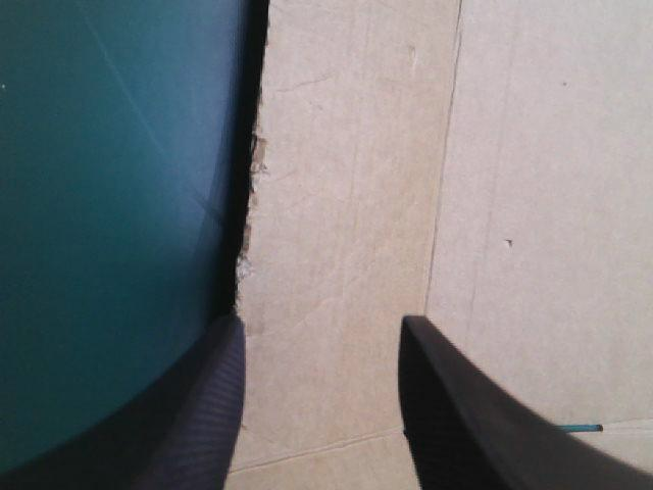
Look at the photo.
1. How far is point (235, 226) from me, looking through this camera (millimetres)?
209
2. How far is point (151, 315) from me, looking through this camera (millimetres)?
199
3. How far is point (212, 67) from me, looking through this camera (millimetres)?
205
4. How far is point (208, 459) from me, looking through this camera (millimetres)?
87
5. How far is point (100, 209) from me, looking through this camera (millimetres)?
192
